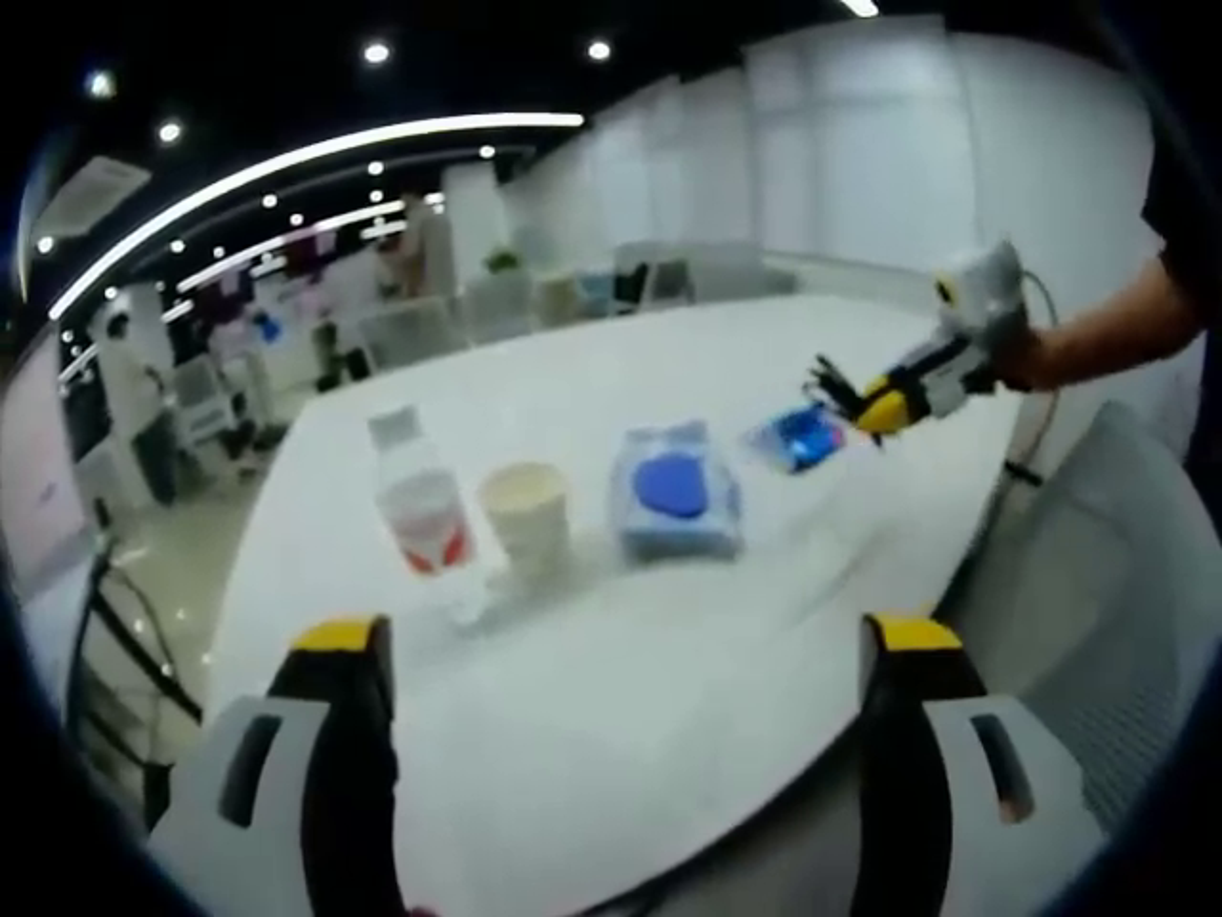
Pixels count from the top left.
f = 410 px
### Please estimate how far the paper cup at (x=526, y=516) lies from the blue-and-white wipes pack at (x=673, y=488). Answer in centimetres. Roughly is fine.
18

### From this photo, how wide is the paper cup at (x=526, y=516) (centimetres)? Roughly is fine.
6

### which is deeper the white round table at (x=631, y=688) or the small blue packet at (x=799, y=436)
small blue packet

